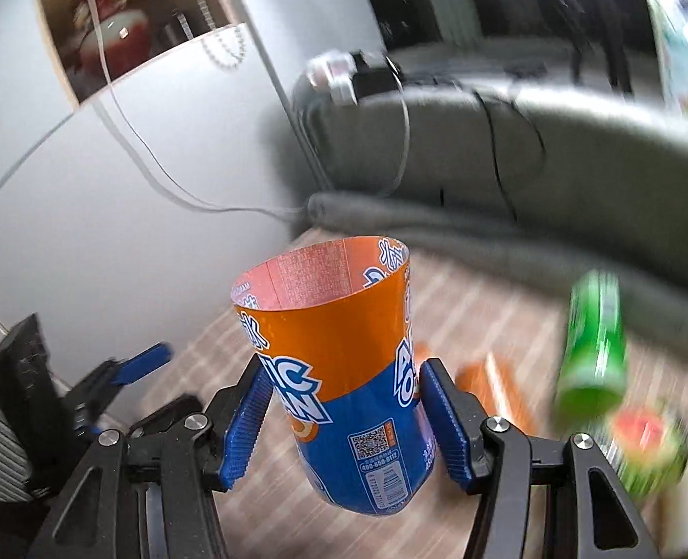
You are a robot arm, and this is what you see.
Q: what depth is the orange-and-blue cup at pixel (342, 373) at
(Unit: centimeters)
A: Approximately 8.5 cm.
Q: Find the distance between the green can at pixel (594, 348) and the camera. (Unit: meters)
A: Approximately 0.181 m.
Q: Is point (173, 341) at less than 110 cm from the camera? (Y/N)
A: Y.
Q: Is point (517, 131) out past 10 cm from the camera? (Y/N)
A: Y.
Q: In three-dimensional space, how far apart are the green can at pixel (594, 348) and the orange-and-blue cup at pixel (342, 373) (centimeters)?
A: Approximately 22.2 cm.
